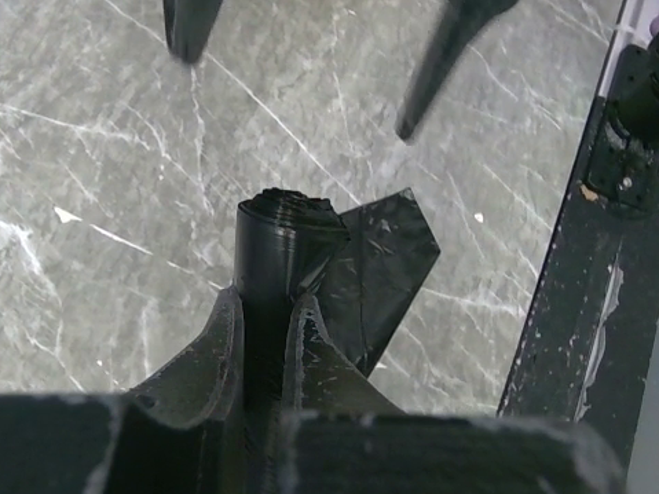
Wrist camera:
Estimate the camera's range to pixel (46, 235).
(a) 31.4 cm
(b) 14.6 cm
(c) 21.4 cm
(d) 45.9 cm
d
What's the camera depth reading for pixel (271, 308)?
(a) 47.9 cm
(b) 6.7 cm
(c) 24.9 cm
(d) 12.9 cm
d
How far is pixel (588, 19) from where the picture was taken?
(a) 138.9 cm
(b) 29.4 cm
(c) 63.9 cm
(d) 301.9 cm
c
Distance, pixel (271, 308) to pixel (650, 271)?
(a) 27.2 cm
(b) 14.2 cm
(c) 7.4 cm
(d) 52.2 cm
d
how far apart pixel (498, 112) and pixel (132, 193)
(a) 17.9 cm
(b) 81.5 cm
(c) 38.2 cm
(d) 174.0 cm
c
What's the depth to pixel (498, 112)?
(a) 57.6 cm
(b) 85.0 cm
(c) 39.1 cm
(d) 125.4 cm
a
